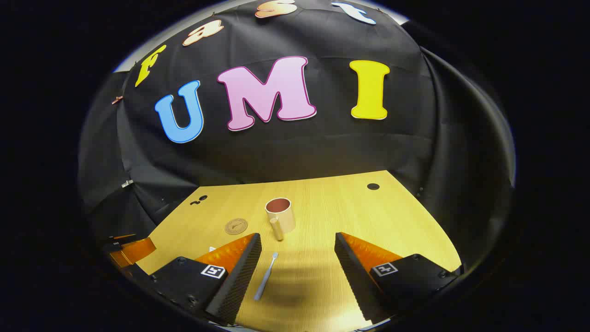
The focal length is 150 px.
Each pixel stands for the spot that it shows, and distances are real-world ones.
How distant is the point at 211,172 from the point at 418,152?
3.616 ft

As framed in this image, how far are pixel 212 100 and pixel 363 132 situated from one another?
63.5 cm

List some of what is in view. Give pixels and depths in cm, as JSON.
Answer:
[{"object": "cup", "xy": [280, 214], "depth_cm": 37.2}, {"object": "coaster", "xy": [236, 226], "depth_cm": 46.4}, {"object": "pale toothbrush", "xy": [266, 276], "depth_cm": 26.7}]

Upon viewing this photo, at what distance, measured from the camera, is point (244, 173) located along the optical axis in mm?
704

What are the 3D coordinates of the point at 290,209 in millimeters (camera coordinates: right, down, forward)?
(-13, 119, 390)

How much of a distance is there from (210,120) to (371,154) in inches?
28.48

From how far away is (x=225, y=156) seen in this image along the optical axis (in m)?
0.636

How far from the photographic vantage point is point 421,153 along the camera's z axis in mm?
576

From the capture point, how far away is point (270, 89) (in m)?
0.460

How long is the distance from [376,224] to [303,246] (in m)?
0.225

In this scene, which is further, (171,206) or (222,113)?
(171,206)

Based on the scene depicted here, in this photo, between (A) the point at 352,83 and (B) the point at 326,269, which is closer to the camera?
(B) the point at 326,269

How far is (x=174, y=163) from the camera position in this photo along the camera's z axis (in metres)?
0.652

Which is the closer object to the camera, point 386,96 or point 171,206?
point 386,96

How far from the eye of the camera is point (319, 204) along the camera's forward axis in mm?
520

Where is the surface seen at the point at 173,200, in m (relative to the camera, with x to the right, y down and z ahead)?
(-0.836, 0.233, 0.746)

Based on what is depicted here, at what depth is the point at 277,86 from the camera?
45.6cm

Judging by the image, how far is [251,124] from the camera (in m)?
0.540
